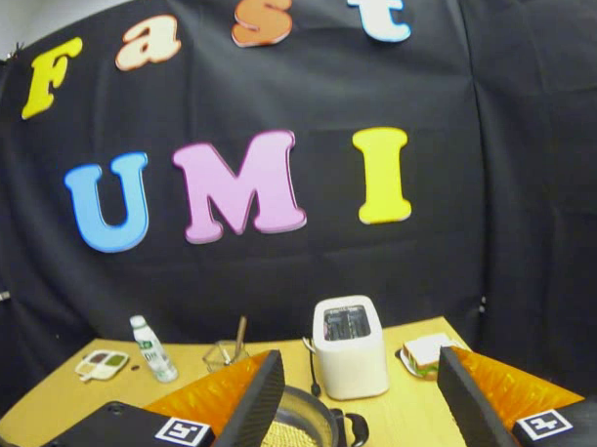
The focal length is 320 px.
Input: Please report the distance between the lens and the point at [464, 174].
Output: 914 millimeters
Input: Compute the depth of the point at [298, 140] in camera coordinates.
Output: 870 millimeters
Input: Of the point at [524, 404] and the point at [144, 295], which one is farther from the camera?
Output: the point at [144, 295]
Input: Which is nearer to us in this shot, the point at [290, 418] or the point at [337, 35]?
Output: the point at [290, 418]
